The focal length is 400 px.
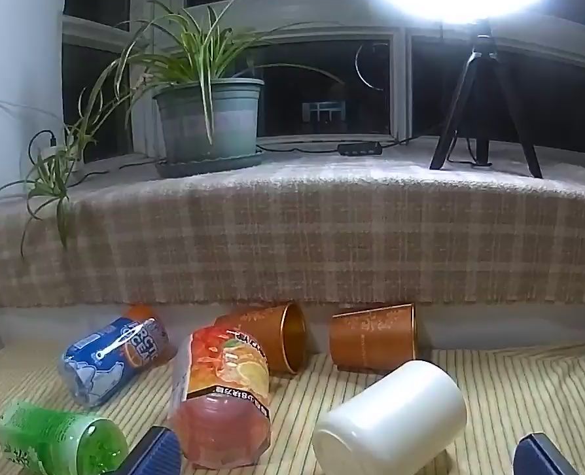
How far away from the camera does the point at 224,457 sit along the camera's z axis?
0.895 feet

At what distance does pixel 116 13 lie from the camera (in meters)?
0.988

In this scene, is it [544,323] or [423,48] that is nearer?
[544,323]

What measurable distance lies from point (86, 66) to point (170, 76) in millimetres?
563

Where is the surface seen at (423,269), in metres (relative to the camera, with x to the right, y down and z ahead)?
(0.132, 0.031, 0.394)

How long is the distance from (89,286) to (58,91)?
501 millimetres

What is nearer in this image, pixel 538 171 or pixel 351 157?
pixel 538 171

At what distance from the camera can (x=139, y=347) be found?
407mm

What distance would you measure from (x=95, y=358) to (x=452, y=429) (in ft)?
1.102

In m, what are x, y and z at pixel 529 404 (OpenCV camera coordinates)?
(0.217, 0.149, 0.303)

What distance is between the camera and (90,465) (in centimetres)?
23.7

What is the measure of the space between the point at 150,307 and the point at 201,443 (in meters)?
0.218

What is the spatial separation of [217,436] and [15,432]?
0.603 ft

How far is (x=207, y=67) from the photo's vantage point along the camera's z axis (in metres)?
0.479

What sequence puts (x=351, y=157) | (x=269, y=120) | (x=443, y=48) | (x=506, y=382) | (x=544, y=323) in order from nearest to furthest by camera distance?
(x=506, y=382), (x=544, y=323), (x=351, y=157), (x=443, y=48), (x=269, y=120)

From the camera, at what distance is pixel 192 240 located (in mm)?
423

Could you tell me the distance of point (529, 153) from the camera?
39.9 centimetres

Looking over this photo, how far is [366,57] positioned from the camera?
106.5cm

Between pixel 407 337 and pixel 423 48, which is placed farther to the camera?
pixel 423 48

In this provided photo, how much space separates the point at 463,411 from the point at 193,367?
0.678 ft

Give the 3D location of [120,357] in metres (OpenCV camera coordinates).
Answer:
(-0.184, 0.117, 0.383)

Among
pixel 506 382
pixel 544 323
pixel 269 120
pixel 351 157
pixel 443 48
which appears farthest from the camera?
pixel 269 120

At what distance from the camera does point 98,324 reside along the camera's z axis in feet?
1.578
